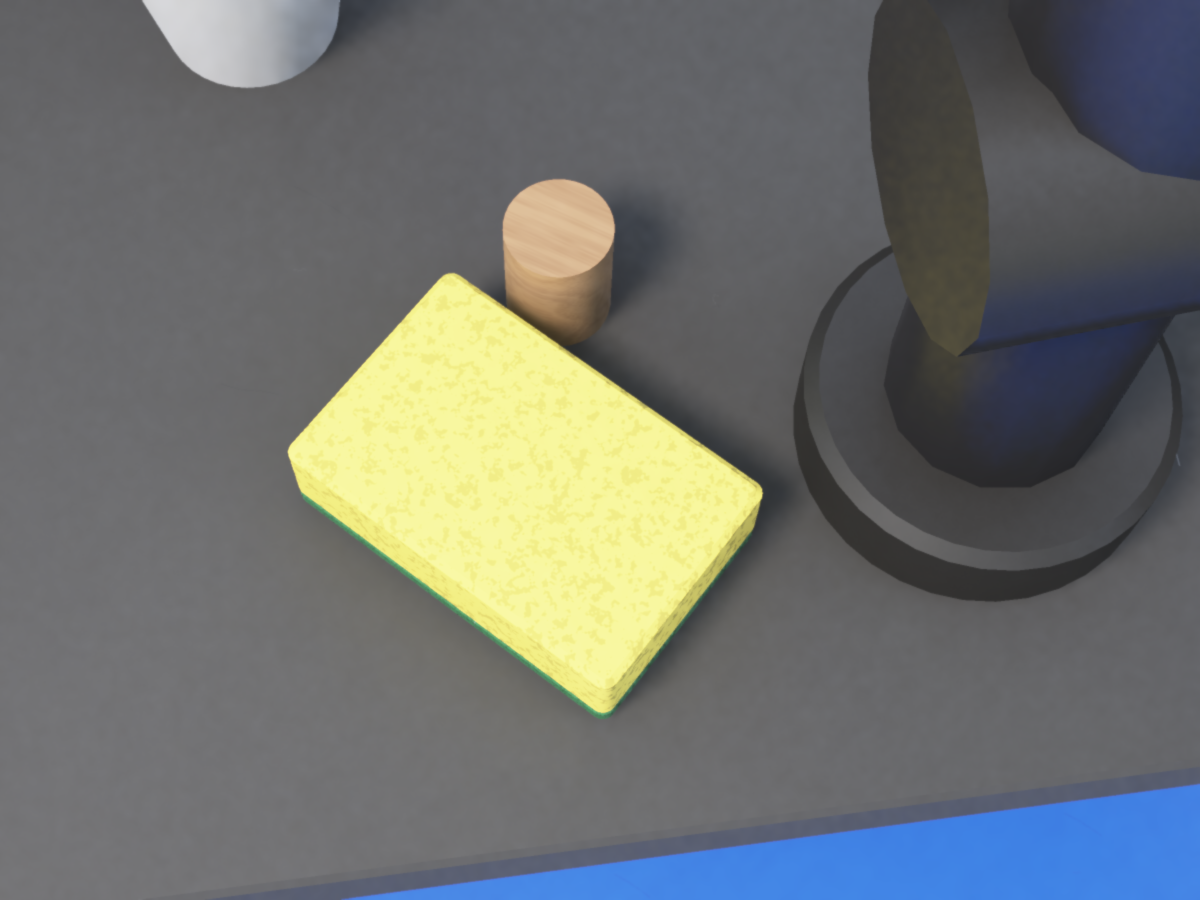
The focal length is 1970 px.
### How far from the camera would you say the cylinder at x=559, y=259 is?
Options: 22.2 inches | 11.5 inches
22.2 inches

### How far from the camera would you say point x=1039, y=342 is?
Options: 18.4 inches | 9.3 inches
18.4 inches

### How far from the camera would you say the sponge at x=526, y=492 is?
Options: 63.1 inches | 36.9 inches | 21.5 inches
21.5 inches

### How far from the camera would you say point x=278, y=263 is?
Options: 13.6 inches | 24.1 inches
24.1 inches

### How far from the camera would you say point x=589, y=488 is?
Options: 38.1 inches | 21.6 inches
21.6 inches

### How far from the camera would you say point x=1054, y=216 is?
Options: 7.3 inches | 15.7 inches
15.7 inches

